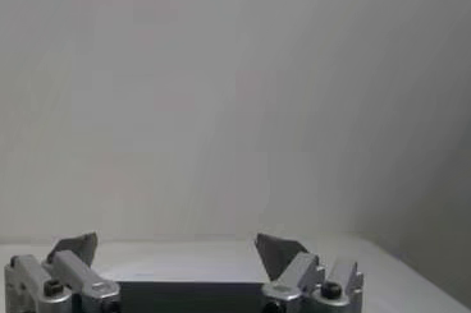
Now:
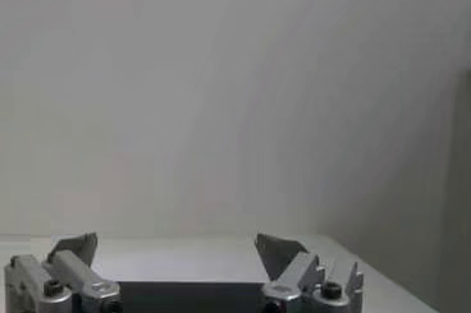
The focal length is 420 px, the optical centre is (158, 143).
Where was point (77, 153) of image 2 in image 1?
[100, 156]
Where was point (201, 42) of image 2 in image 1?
[225, 38]
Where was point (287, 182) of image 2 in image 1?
[320, 181]
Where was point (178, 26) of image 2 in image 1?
[200, 21]
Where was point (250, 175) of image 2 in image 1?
[280, 175]
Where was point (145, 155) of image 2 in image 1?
[169, 156]
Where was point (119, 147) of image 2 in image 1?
[143, 149]
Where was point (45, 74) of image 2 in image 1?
[66, 77]
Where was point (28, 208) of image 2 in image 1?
[54, 212]
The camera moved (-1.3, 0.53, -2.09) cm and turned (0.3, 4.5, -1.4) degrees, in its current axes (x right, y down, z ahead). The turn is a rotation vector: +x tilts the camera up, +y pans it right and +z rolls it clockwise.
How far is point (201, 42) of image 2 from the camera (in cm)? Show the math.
Same point in image 1: (225, 38)
Lens distortion: small
Corrected for the turn = (225, 38) rotated by (-0.3, -4.5, 1.4) degrees = (194, 43)
Shift in x = 194 - 201 = -7 px, too small to triangulate
Estimated depth ≈ 68.8 cm
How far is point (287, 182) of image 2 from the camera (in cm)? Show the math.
Same point in image 1: (320, 181)
Lens distortion: small
Corrected for the turn = (320, 181) rotated by (-0.3, -4.5, 1.4) degrees = (282, 186)
Shift in x = 282 - 287 = -5 px, too small to triangulate
Estimated depth ≈ 72.6 cm
